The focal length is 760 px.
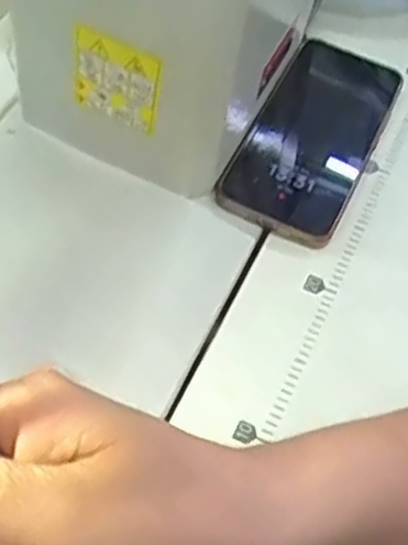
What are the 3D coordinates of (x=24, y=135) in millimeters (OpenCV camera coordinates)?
(-110, -83, 468)

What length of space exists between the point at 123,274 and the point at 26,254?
0.06 m

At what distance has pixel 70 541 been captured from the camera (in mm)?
195

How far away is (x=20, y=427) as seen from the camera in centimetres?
20.6

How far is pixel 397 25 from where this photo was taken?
1.773 feet

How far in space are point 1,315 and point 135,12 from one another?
0.18 metres

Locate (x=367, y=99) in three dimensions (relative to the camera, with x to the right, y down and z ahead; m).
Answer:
(0.115, -0.122, 0.536)

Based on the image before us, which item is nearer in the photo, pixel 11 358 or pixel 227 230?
pixel 11 358

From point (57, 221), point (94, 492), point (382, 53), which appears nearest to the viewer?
point (94, 492)

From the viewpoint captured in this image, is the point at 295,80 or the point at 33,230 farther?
the point at 295,80

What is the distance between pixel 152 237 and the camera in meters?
0.46

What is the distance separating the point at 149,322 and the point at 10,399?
220 mm

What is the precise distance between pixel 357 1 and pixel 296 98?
0.08 meters

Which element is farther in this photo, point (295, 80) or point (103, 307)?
point (295, 80)

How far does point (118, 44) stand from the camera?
0.38 metres

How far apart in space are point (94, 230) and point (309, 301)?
13.3 cm

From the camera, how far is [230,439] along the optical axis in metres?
0.40

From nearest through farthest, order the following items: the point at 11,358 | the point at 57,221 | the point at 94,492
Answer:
the point at 94,492
the point at 11,358
the point at 57,221

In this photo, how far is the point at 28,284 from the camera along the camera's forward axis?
433 millimetres

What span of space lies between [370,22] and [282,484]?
0.40 m

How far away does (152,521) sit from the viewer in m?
0.20

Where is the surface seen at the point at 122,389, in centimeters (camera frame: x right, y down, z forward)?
(-4.3, 6.2, 40.6)

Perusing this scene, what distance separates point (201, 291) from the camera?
0.43 metres
